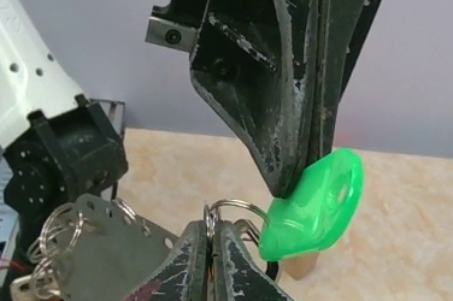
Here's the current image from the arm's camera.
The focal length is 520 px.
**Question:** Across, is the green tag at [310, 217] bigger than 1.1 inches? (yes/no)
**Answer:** No

